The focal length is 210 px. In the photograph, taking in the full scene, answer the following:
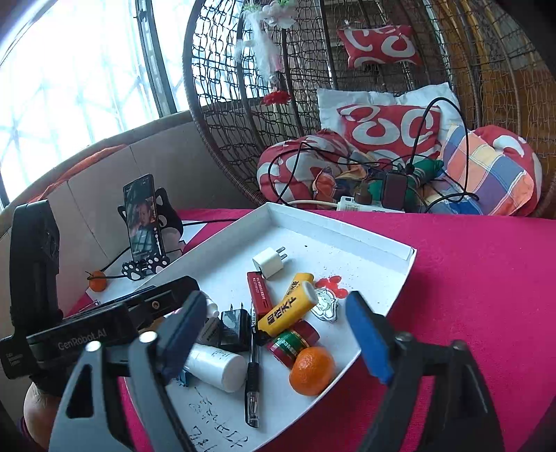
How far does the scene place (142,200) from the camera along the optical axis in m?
0.322

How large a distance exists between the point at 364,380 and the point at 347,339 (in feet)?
0.147

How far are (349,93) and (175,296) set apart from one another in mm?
882

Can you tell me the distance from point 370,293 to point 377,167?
20.31 inches

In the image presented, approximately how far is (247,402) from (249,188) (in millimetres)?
396

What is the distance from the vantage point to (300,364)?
13.5 centimetres

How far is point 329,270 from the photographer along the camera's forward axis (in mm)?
255

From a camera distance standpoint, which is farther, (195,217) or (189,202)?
(189,202)

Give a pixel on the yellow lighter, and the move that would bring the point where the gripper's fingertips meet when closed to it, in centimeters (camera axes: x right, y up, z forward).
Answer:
(288, 309), offset (0.9, -2.4, 4.0)

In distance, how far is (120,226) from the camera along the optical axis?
43.2 centimetres

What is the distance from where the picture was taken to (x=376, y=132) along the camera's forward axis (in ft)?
1.912

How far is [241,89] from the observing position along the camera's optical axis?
54.6cm

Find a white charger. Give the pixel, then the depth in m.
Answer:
[269, 262], 0.261 m

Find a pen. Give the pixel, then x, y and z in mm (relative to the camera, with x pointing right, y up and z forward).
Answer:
(253,382), at (-19, -127, 153)

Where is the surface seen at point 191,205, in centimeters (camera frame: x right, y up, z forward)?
(-26.4, 9.5, 63.7)

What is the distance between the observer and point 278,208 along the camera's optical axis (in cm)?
34.4

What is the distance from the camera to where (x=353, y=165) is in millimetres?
536

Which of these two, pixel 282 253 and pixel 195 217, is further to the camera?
pixel 195 217

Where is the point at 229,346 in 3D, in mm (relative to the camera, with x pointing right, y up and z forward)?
(-45, -108, 186)

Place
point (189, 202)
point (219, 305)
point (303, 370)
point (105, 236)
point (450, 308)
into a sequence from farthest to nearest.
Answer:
point (189, 202) > point (105, 236) > point (219, 305) > point (450, 308) > point (303, 370)
